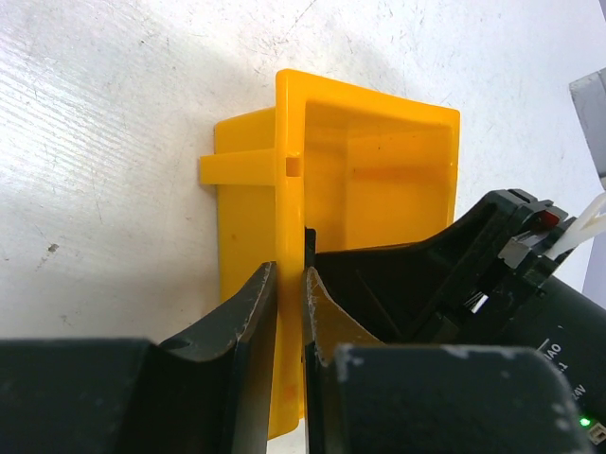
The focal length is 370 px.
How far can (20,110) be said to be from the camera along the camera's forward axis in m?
0.15

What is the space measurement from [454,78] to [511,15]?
13.5 centimetres

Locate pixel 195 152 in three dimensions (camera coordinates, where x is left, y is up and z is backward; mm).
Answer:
(55, 41, -193)

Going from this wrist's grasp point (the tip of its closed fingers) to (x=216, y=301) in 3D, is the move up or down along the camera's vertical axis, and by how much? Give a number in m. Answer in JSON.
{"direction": "down", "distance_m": 0.022}

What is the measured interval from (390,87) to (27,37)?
0.22 meters

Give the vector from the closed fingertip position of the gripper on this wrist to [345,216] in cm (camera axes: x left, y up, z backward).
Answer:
(-3.5, 2.7, -10.4)

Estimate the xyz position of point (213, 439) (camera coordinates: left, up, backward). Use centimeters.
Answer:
(1.5, -3.5, -6.2)

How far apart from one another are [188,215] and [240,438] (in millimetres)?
138

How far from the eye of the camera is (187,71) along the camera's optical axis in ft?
0.61

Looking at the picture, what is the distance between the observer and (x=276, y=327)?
0.477 ft

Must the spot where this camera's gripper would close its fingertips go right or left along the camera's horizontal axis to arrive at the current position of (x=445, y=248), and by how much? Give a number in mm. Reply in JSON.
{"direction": "right", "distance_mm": 64}

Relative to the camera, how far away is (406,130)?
0.20m

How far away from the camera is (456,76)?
335 millimetres

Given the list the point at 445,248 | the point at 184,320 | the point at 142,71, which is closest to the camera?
the point at 445,248

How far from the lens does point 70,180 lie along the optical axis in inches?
6.29

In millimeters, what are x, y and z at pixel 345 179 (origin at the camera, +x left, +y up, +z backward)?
(-29, 35, -249)

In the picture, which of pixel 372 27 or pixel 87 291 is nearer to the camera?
pixel 87 291

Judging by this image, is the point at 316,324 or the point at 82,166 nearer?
the point at 316,324

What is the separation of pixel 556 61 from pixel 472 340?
1.635 feet

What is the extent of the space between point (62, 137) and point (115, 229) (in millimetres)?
45

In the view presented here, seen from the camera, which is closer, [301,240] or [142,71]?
[301,240]

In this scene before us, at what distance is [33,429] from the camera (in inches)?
1.16

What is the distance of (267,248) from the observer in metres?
0.16

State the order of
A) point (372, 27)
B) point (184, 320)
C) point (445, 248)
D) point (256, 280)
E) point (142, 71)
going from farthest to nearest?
point (372, 27), point (184, 320), point (142, 71), point (445, 248), point (256, 280)

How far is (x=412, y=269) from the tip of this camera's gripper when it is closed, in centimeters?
5.6

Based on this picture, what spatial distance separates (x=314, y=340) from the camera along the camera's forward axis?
77mm

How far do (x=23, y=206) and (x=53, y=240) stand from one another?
0.058ft
